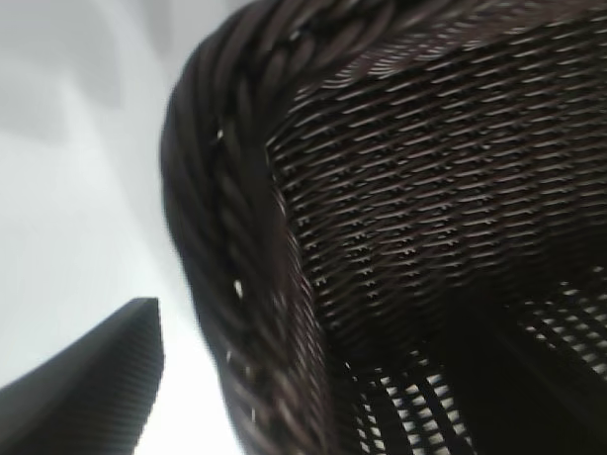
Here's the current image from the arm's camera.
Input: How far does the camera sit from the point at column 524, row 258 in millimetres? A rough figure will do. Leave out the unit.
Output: 265
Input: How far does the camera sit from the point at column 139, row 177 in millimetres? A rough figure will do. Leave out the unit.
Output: 206
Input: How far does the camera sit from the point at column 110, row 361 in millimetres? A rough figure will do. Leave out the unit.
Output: 92
